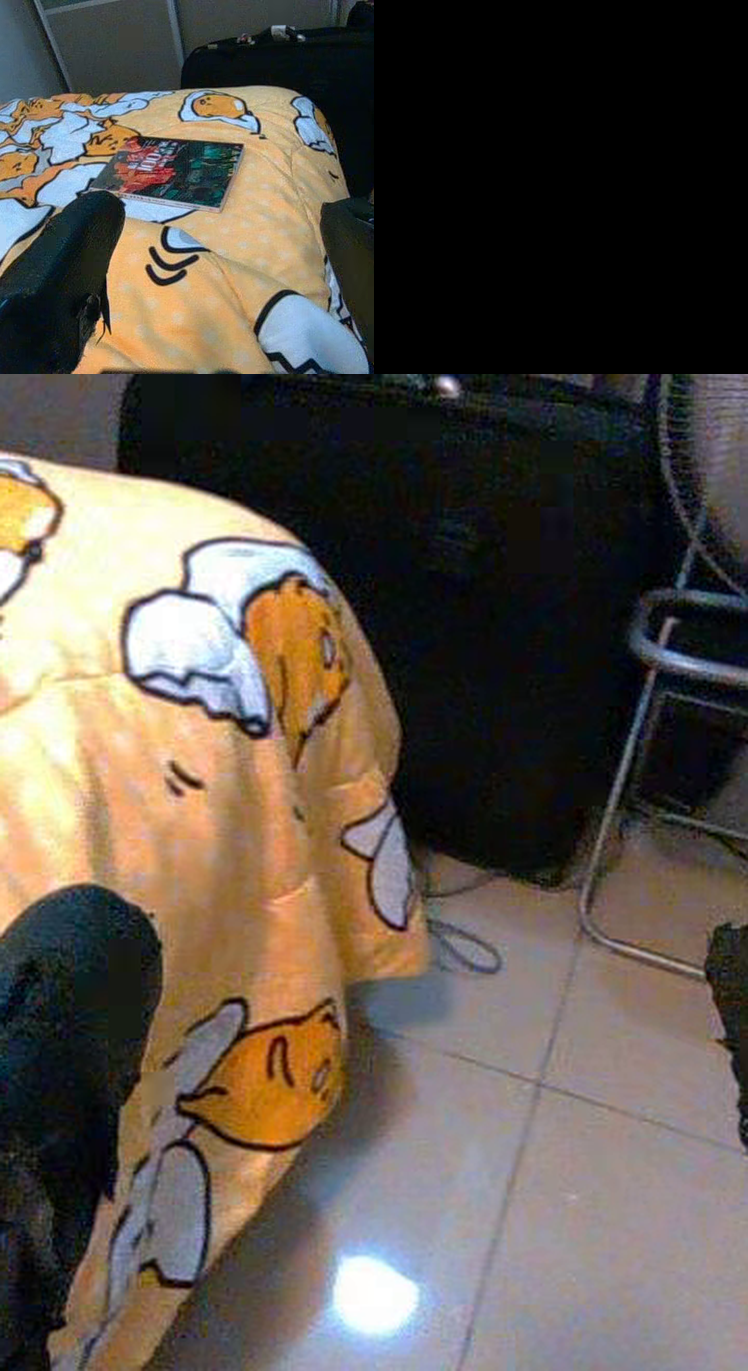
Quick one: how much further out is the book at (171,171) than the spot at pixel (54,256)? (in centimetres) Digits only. 40.4
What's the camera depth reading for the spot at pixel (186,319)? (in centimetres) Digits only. 24.7
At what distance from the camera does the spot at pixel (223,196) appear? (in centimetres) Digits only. 41.1
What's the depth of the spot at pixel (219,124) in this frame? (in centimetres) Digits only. 55.2
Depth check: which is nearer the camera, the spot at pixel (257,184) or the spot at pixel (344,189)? spot at pixel (257,184)
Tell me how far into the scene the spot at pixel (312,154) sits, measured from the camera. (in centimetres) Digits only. 52.5
